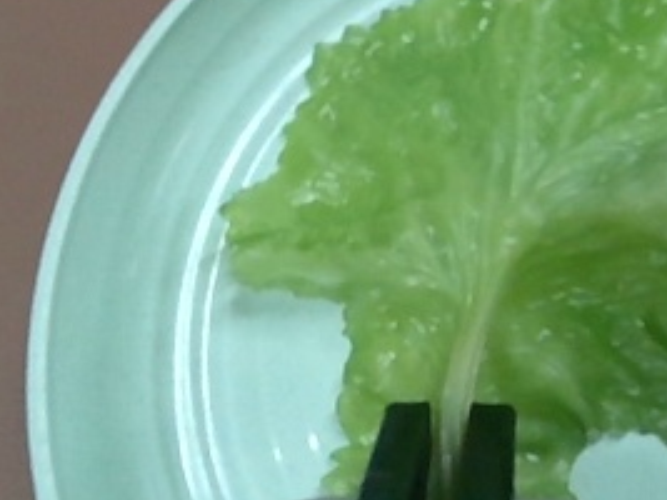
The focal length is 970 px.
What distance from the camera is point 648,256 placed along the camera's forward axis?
0.155m

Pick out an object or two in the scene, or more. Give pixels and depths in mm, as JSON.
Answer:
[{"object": "lettuce", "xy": [625, 176], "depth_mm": 157}]

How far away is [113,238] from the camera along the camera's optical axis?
0.186 m

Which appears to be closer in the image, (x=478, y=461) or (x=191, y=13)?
(x=478, y=461)

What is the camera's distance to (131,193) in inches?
7.46

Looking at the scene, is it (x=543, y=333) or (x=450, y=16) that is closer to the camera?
(x=543, y=333)

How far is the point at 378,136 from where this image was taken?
0.609 feet

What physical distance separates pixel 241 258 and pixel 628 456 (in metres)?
0.077

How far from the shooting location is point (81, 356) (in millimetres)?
178

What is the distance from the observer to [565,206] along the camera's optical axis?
0.159m

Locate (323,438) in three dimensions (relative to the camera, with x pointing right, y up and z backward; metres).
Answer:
(-0.001, -0.033, -0.179)

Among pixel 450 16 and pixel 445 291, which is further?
pixel 450 16

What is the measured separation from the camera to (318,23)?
0.203m

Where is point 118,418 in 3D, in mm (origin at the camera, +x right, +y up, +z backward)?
(-36, -28, -178)

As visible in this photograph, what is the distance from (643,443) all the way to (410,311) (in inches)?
1.85

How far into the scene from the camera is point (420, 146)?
0.589 ft

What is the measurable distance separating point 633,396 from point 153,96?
105 millimetres
